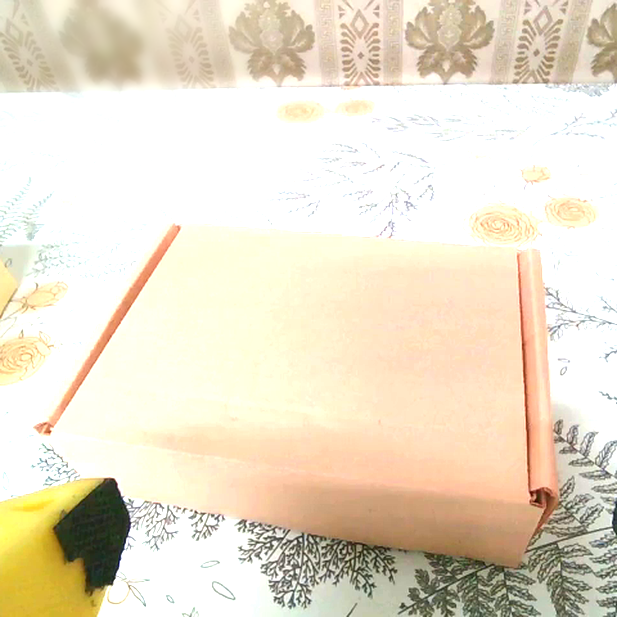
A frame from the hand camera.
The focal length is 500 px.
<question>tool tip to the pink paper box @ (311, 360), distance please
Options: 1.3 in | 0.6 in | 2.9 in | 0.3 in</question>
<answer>2.9 in</answer>
